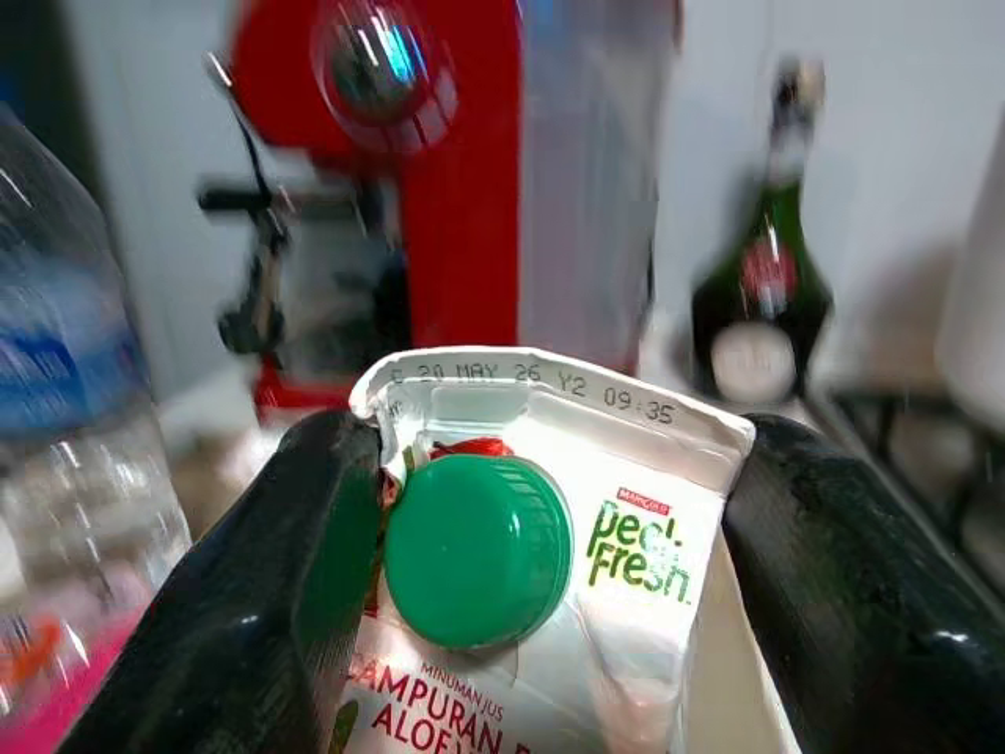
the green cap near (475,550) real width: 26 mm
the white Peel Fresh juice carton near (636,550) observed depth: 90 mm
estimated depth of the green cap near (475,550): 82 mm
